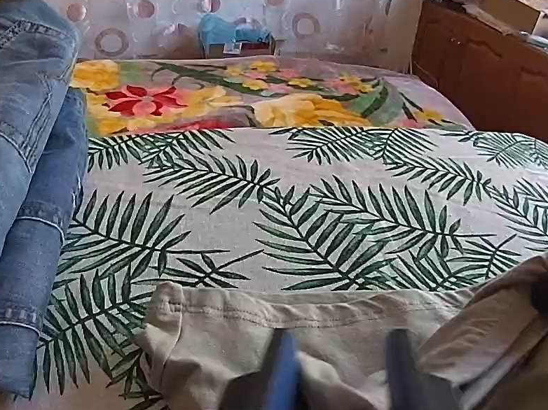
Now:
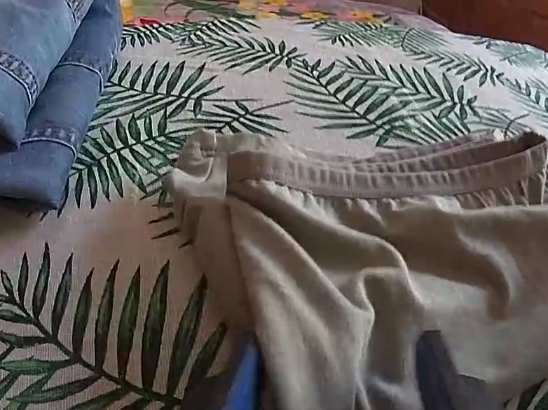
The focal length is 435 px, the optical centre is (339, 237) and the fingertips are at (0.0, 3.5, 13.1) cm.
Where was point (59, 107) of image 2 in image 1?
[18, 280]
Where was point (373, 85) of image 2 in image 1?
[349, 220]
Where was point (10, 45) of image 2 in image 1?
out of view
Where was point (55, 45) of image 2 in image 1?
[6, 211]
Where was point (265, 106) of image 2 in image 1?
[232, 260]
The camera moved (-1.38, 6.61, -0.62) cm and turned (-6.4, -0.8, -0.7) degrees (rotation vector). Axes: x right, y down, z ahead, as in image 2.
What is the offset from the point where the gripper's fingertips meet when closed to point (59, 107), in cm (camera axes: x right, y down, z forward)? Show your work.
In image 1: (18, 280)
Lens distortion: too large to triangulate
Estimated depth ≈ 17.8 cm
Right of the camera ≈ -14.1 cm
Down from the camera ≈ -6.5 cm
From the fingertips = (right, down, depth) − fingertips = (-14.1, -6.5, 17.8) − (0.0, 3.5, 13.1) = (-14.1, -10.0, 4.7) cm
Would the fingertips close on that exact spot? no
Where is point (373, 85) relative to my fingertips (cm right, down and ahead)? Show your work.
In image 1: (349, 220)
Lens distortion: too large to triangulate
Estimated depth ≈ 30.4 cm
Right of the camera ≈ 2.5 cm
Down from the camera ≈ -11.2 cm
From the fingertips = (right, down, depth) − fingertips = (2.5, -11.2, 30.4) − (0.0, 3.5, 13.1) = (2.5, -14.7, 17.3) cm
Would the fingertips close on that exact spot? no
